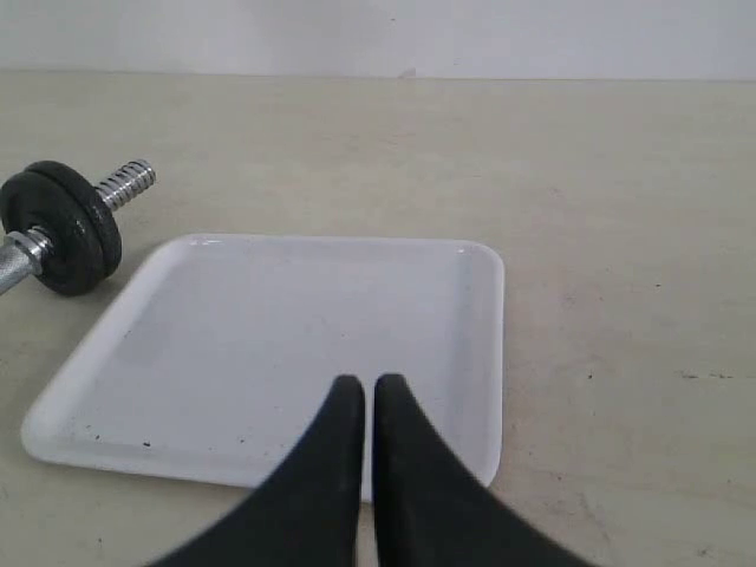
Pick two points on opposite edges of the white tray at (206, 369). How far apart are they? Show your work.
Physical span ≈ 26.6 cm
Edges: (68, 361), (501, 372)
Span in the image = √((501 − 68)² + (372 − 361)²) = 433 px
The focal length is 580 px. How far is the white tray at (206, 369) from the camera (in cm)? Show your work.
Distance = focal length × physical span ÷ span in the image = 580 × 26.6 ÷ 433 = 35.6 cm
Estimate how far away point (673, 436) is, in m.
0.28
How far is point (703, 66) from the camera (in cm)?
57.0
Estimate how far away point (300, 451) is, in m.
0.09
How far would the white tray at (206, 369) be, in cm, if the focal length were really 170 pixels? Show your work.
Distance = focal length × physical span ÷ span in the image = 170 × 26.6 ÷ 433 = 10.4 cm
